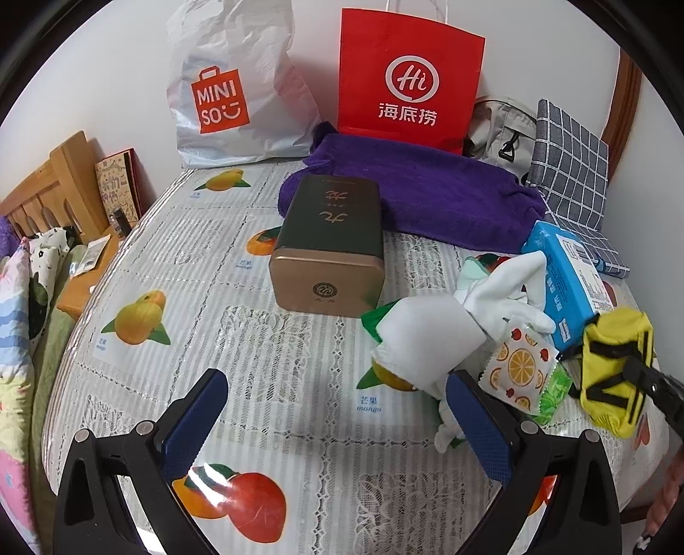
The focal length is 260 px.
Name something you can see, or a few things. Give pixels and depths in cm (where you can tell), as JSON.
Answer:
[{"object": "red paper carrier bag", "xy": [410, 77], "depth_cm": 28.8}, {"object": "wooden headboard", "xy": [51, 183]}, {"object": "purple towel", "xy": [427, 200]}, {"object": "white Miniso shopping bag", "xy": [231, 86], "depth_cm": 24.2}]

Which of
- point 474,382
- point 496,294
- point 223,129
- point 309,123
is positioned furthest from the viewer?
point 309,123

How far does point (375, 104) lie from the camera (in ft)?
1.105

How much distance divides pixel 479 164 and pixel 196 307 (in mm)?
485

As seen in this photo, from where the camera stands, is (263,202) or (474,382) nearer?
(474,382)

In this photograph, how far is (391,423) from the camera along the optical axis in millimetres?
166

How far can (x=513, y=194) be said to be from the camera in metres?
0.342

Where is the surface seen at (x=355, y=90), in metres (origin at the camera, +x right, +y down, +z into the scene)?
(0.028, -0.326, 0.321)

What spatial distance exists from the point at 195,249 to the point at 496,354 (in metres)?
0.305

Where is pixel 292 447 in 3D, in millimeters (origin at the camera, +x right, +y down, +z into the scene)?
(-30, 100, 153)

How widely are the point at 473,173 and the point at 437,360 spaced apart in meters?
0.392

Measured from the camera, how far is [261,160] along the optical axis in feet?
1.203

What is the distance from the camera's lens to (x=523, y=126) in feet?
1.016

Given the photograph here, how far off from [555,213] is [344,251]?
1.525 feet

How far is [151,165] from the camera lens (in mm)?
515

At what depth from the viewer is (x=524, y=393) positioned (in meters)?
0.148

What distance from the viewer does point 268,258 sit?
0.832 ft

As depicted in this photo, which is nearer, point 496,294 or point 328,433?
point 328,433
